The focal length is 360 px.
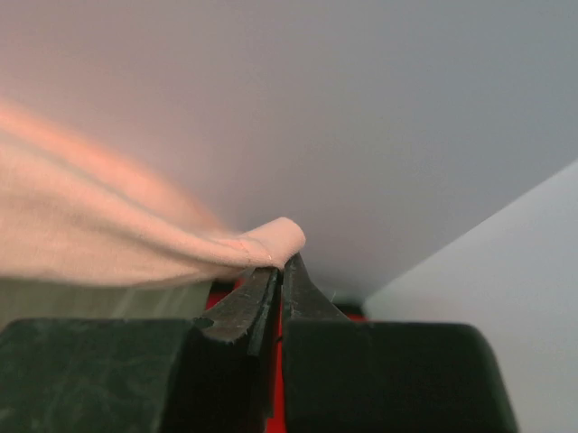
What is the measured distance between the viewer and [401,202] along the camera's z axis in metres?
0.424

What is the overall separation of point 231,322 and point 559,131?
1.253 feet

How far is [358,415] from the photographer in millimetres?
29

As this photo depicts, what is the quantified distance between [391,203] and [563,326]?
205mm

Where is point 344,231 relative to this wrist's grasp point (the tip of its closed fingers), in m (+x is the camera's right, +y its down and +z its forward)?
(0.070, 0.004, 0.324)

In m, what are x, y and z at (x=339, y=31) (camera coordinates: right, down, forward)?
(0.032, -0.138, 0.265)

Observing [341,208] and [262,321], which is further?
[341,208]

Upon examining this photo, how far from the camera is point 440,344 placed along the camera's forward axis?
0.106 feet

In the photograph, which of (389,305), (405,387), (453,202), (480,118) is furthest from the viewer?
(389,305)

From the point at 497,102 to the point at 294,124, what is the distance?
18.1cm

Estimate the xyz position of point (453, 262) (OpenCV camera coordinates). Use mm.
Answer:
(211, 63, 473)

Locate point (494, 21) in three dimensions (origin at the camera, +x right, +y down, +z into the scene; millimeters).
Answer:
(145, -142, 256)

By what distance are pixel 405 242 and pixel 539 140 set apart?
8.03 inches

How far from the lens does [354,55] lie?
0.919 feet

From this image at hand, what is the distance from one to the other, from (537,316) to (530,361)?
0.045m

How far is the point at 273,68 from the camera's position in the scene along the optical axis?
290mm

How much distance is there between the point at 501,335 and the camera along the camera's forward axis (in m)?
0.381

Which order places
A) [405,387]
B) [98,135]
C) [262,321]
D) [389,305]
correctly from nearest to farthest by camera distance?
[405,387] < [262,321] < [98,135] < [389,305]

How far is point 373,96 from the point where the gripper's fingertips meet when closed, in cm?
21.4

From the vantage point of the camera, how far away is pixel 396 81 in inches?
11.70

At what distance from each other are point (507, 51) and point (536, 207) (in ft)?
0.631

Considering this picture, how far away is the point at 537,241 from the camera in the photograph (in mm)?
375

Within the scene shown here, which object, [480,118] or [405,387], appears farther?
[480,118]

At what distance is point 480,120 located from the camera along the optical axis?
32.6 centimetres

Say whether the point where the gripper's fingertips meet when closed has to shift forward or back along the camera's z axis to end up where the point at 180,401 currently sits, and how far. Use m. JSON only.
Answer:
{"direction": "back", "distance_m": 0.116}

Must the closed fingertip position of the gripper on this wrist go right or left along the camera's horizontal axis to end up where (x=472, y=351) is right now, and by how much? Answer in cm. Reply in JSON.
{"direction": "right", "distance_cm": 2.1}
